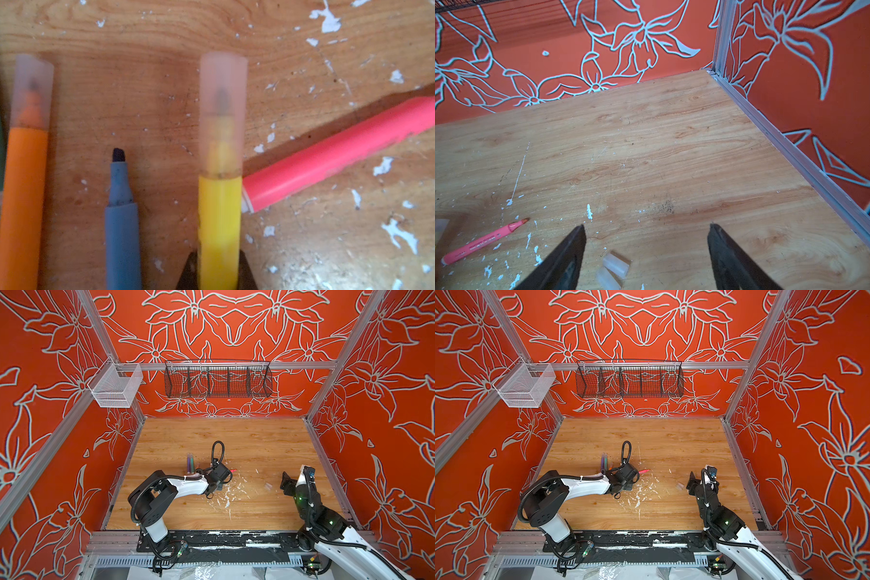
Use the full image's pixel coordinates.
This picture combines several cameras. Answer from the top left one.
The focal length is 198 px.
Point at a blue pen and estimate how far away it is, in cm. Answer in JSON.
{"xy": [122, 248], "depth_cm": 9.2}
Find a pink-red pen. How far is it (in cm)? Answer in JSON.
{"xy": [352, 148], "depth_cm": 9.1}
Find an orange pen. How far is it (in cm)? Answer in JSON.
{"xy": [19, 209], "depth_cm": 9.6}
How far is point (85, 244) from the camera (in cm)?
10.4
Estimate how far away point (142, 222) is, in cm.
10.4
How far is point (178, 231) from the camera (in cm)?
10.2
